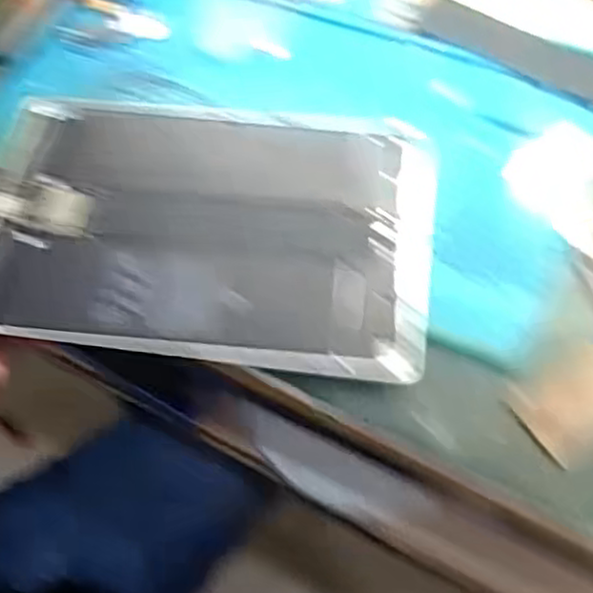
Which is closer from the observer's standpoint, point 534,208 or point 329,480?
point 534,208

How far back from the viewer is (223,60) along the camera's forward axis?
0.503m

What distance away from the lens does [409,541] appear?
0.487 m

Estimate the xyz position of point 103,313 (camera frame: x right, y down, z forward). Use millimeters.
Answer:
(-103, 9, 401)

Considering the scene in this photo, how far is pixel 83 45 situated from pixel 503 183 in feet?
0.970

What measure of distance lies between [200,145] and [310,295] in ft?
0.425

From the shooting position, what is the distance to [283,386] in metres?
0.387

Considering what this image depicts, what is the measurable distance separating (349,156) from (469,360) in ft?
0.484

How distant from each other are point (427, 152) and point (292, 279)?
0.121m

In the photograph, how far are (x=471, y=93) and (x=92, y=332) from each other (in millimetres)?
279

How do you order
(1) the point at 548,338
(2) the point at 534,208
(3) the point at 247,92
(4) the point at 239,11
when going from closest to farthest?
(1) the point at 548,338
(2) the point at 534,208
(3) the point at 247,92
(4) the point at 239,11

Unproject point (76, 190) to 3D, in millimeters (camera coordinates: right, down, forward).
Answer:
(-130, -63, 446)

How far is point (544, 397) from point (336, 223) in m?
0.147

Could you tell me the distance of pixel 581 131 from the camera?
46.0cm

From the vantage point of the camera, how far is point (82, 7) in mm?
537

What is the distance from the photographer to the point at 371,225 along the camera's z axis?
428 mm

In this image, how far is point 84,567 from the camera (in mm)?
568

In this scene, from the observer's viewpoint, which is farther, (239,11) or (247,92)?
(239,11)

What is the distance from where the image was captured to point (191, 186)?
449mm

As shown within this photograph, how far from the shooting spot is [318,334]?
1.272 ft

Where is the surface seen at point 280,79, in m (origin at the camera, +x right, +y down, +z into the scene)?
(-0.010, -0.140, 0.492)

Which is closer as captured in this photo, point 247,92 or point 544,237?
point 544,237

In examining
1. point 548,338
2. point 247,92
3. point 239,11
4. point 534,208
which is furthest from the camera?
point 239,11
